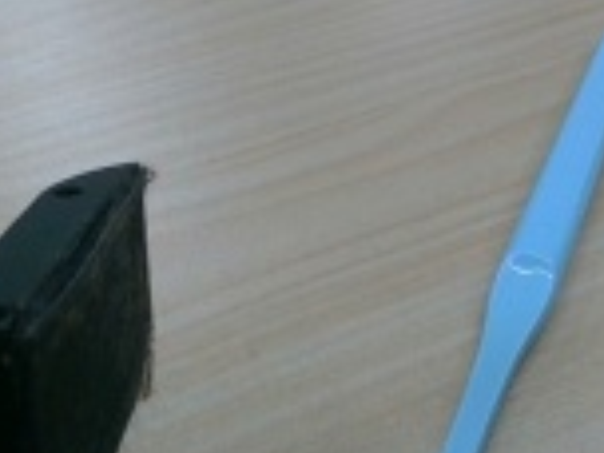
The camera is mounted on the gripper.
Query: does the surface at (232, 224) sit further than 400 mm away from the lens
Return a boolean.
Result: false
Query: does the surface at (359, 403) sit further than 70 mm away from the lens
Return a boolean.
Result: true
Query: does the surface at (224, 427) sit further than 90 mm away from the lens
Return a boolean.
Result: true
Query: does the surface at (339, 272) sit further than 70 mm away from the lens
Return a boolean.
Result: true
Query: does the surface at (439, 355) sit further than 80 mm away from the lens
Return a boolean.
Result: true
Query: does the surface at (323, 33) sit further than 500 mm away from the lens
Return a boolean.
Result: false
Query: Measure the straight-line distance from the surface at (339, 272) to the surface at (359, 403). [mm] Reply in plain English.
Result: The surface at (339, 272) and the surface at (359, 403) are 34 mm apart.
